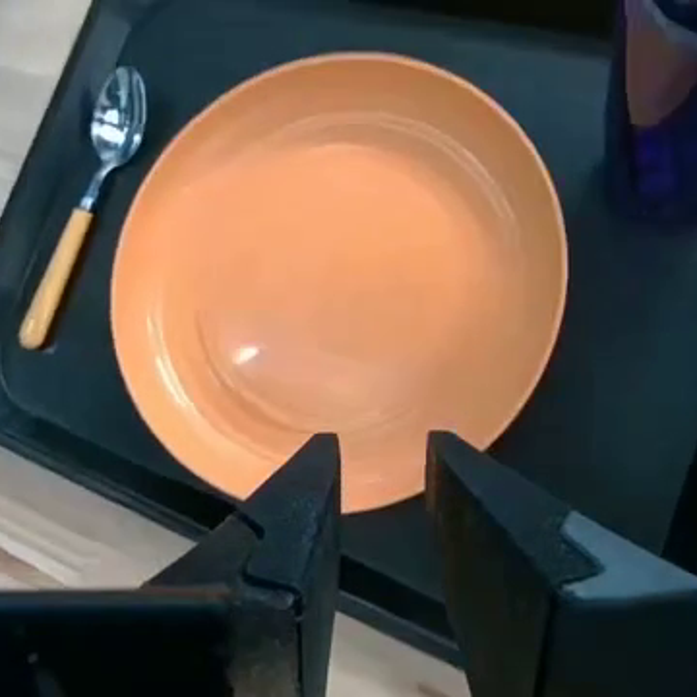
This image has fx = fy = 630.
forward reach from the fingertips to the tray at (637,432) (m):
0.178
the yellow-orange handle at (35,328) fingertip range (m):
0.365
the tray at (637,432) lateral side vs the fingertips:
right
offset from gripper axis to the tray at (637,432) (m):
right: 0.140 / down: 0.090
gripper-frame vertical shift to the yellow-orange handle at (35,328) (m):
down: 0.075
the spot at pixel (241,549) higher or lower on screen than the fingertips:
lower
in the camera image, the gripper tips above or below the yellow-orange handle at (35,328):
below
